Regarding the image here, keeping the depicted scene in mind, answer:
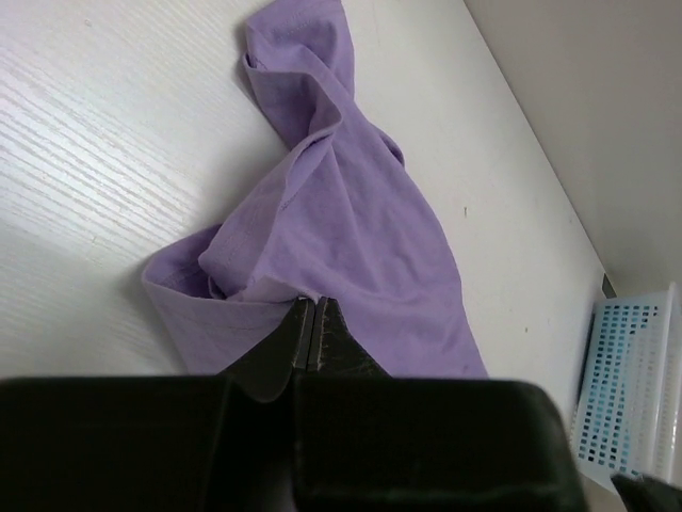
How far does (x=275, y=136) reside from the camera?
0.25m

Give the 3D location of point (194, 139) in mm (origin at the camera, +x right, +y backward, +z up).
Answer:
(-72, -217, 63)

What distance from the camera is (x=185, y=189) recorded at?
0.703 feet

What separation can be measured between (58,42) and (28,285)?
103 millimetres

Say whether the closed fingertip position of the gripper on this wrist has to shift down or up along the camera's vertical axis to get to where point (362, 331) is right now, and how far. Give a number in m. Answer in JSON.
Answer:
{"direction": "down", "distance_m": 0.034}

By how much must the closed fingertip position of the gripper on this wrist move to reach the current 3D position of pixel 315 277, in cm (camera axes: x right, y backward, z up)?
(-0.5, -11.4, 0.6)

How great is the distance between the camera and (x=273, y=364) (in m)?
0.09

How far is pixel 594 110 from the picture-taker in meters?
0.46

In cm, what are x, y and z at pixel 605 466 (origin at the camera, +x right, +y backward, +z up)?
(38.5, -58.3, -29.1)

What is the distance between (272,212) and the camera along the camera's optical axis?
0.21m

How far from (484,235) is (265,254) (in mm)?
293

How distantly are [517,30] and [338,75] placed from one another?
25.5cm

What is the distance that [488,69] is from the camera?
16.93 inches

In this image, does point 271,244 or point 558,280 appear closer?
point 271,244

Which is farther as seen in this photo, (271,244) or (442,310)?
(442,310)

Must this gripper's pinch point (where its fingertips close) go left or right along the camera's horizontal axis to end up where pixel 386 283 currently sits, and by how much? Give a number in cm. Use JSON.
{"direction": "right", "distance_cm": 4.5}

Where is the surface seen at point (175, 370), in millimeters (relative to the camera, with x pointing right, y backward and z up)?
(-81, -214, -57)

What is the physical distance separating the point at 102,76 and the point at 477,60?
358 mm

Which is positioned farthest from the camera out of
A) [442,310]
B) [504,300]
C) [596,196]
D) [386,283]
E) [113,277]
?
[596,196]

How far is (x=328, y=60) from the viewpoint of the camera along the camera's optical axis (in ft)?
0.85

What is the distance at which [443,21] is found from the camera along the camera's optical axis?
371 millimetres

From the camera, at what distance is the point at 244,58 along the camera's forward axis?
0.23m

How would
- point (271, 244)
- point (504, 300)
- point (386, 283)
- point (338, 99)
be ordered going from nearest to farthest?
point (271, 244)
point (338, 99)
point (386, 283)
point (504, 300)

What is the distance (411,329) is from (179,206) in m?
0.20

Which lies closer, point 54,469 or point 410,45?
point 54,469

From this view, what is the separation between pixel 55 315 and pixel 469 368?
1.140 feet

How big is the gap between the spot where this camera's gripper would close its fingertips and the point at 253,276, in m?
0.06
